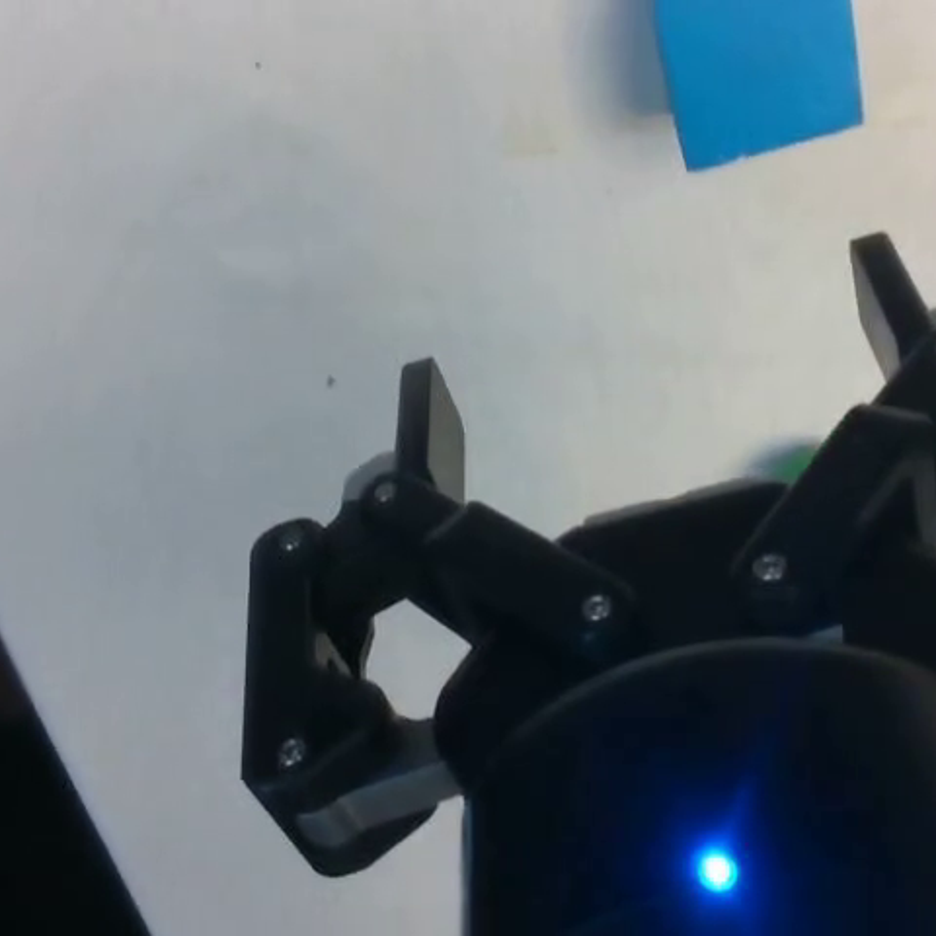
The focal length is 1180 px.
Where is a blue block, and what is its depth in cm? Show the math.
Location: (761, 73)
Endpoints: (670, 85), (856, 63)
Size in pixels = sqrt((856 - 670)^2 + (85 - 63)^2) = 187 px
Actual size: about 4.9 cm
Distance = focal length * actual size / size in pixels = 1180 * 4.9 / 187 = 30.9 cm
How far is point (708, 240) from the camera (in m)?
0.403
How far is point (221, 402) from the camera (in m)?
0.446
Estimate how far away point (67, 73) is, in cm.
37.8
